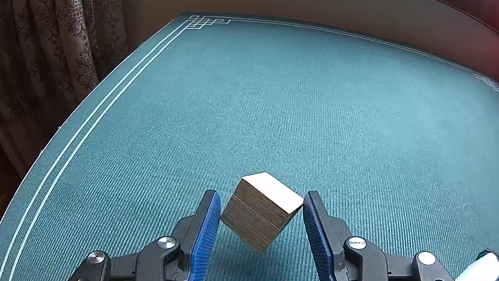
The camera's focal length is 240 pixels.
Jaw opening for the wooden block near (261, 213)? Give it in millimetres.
32 mm
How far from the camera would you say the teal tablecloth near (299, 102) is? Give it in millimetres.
241 mm
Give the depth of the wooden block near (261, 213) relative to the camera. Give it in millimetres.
116 mm
